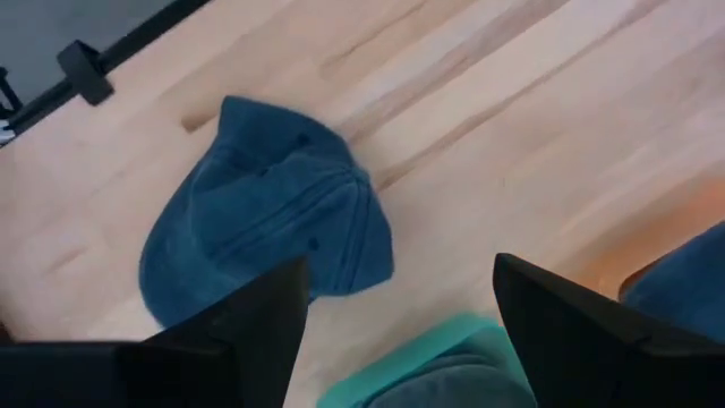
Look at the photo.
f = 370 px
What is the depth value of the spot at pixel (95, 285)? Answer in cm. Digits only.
34.1
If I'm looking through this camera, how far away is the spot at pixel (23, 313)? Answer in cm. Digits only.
34.4
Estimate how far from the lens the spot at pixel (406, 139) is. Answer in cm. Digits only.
32.9
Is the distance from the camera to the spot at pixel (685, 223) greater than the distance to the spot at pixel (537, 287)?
Yes.
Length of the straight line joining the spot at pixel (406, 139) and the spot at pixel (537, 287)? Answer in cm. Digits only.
26.0
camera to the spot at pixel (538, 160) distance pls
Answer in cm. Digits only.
32.4
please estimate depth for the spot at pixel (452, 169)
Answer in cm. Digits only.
32.7
